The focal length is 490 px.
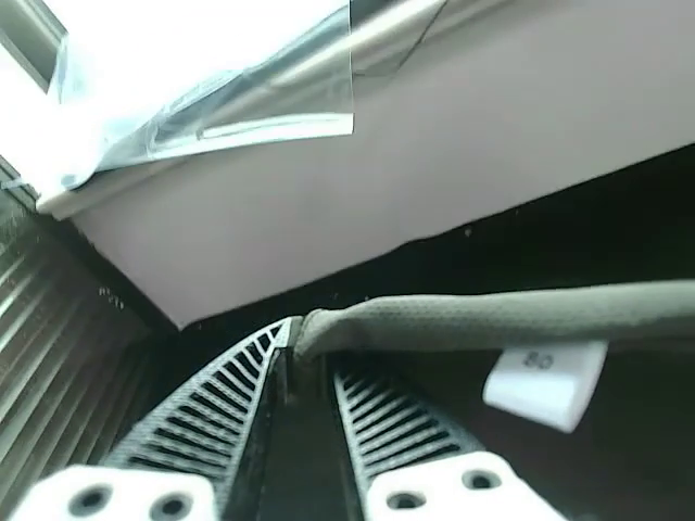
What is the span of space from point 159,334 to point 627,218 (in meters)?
0.71

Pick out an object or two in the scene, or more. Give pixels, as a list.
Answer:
- small white label [543,380]

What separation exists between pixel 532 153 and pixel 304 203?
298 mm

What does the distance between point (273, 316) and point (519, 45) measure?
49.8 cm

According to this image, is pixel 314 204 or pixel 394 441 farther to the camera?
pixel 314 204

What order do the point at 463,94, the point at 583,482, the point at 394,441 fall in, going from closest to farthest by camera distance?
the point at 394,441 < the point at 583,482 < the point at 463,94

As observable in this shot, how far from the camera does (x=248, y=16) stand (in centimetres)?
59.1

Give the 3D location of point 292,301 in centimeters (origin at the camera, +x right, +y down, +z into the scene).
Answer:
(-8.5, 7.2, 77.2)

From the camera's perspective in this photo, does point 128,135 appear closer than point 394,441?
No

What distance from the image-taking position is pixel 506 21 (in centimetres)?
51.4

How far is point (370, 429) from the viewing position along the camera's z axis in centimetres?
9.1

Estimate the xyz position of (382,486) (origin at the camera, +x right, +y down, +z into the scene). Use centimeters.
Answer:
(0.5, 3.5, 7.4)

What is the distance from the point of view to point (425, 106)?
1.895 feet

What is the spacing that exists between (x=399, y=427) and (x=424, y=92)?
52.9 cm

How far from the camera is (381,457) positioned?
8.4cm

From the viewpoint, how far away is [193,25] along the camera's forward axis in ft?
1.96

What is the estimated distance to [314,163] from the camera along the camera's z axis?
62.4 centimetres

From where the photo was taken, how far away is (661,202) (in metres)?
0.60
